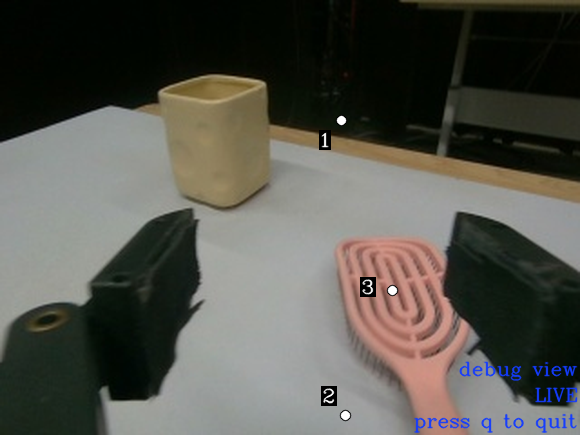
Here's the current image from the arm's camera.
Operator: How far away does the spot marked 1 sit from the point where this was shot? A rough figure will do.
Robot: 1972 mm
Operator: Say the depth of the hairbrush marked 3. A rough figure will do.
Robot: 248 mm
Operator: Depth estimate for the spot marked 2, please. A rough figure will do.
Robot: 213 mm
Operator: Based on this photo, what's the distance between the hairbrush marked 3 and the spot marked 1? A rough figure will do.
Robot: 1814 mm
